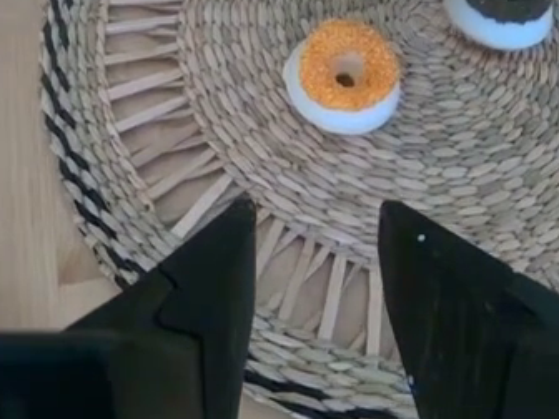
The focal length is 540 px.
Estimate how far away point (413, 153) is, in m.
0.228
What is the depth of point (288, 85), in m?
0.230
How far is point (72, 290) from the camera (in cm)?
20.2
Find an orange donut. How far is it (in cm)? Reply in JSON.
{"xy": [348, 64], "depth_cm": 22.7}
